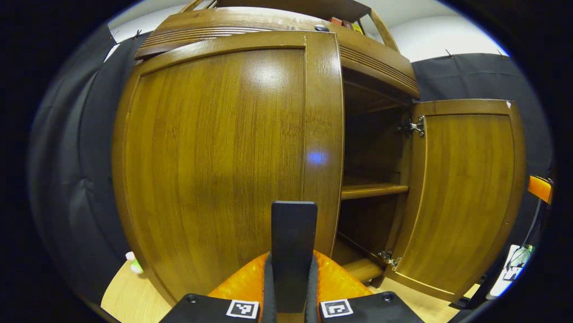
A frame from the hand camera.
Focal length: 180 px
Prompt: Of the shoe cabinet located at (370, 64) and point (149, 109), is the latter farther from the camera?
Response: no

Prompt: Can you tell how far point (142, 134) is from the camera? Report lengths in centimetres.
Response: 14.0 cm

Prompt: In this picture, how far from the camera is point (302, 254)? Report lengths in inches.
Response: 4.3 in

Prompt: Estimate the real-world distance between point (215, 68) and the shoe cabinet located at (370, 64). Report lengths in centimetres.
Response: 26.8 cm

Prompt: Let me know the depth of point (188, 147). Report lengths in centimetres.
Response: 15.1 cm

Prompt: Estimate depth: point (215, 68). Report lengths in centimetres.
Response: 14.5 cm

